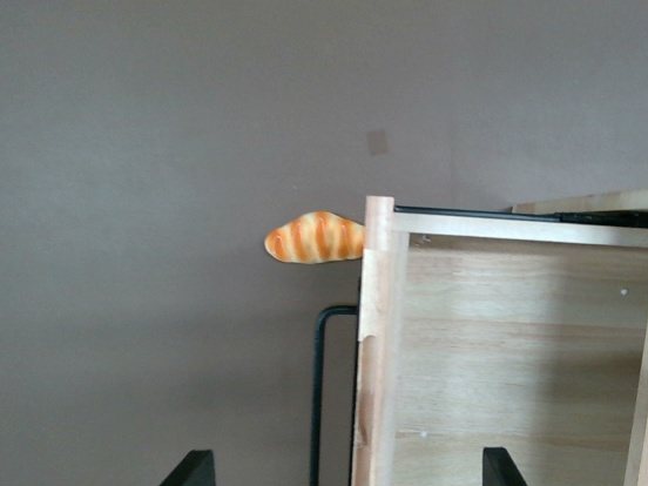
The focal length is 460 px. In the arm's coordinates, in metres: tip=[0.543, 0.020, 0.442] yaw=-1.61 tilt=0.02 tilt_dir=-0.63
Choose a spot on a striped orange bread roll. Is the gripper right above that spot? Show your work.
Striped orange bread roll: at (319, 237)
Spot straight below the gripper: (356, 340)
Gap right in the picture ≈ -0.052 m
Gap up in the picture ≈ 0.055 m
Picture right, in the arm's axes = (cos(yaw), sin(yaw)) = (cos(-1.61), sin(-1.61)) = (-0.039, -0.999)
Picture up, in the arm's axes = (-sin(yaw), cos(yaw)) = (0.999, -0.039)
Move = gap right * picture right + gap up * picture up = -0.052 * (-0.039, -0.999) + 0.055 * (0.999, -0.039) = (0.057, 0.050) m
Target = tip + move = (0.543, 0.020) + (0.057, 0.050) = (0.600, 0.070) m
Distance to move = sqrt(0.057^2 + 0.050^2) = 0.076 m
Lined up (within 0.02 m)? 0.076 >= 0.02, so no
